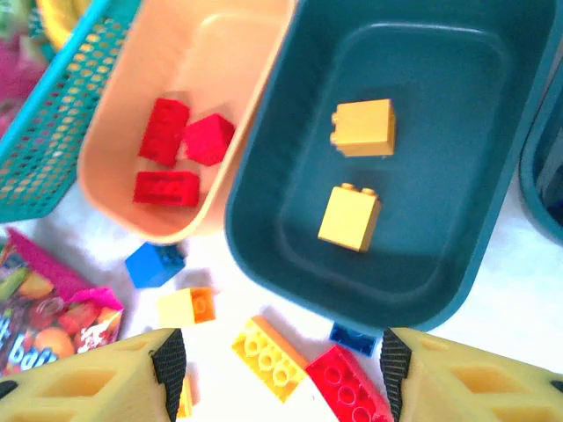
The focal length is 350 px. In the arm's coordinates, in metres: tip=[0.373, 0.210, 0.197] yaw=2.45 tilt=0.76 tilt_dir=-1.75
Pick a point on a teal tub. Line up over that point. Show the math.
Teal tub: at (440, 193)
Where the gripper would land: (380, 306)
Offset right in the picture: about 0.043 m
Offset up in the picture: about 0.080 m
Picture right, in the arm's axes = (cos(yaw), sin(yaw)) = (cos(2.45), sin(2.45)) = (-0.770, 0.638)
Picture up, in the arm's axes = (-sin(yaw), cos(yaw)) = (-0.638, -0.770)
Move = offset right * picture right + offset up * picture up = 0.043 * (-0.770, 0.638) + 0.080 * (-0.638, -0.770) = (-0.084, -0.034) m
Target = tip + move = (0.373, 0.210) + (-0.084, -0.034) = (0.289, 0.176) m
Distance to move = sqrt((-0.084)^2 + (-0.034)^2) = 0.091 m
Lined up before the move (within 0.02 m)? 0.091 >= 0.02, so no
